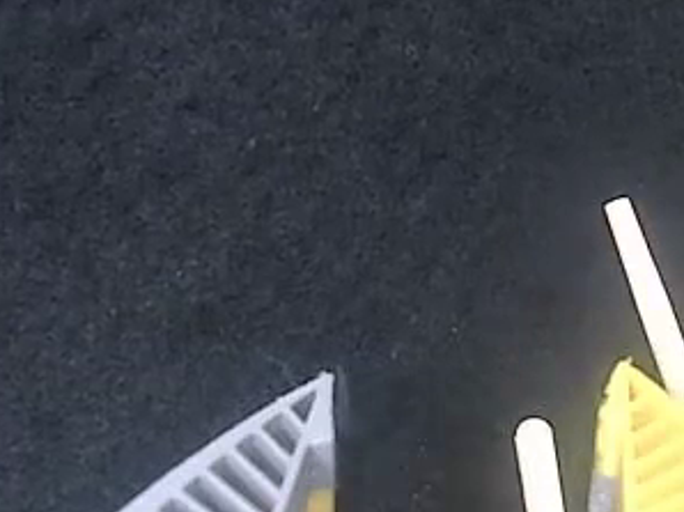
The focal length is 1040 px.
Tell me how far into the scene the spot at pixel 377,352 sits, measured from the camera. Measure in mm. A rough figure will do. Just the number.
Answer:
172
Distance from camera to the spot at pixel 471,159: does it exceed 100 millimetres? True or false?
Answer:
True.
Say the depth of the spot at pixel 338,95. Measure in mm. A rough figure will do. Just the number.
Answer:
186
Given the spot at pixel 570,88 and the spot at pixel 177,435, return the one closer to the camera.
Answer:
spot at pixel 177,435
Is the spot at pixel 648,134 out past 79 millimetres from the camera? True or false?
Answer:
True.
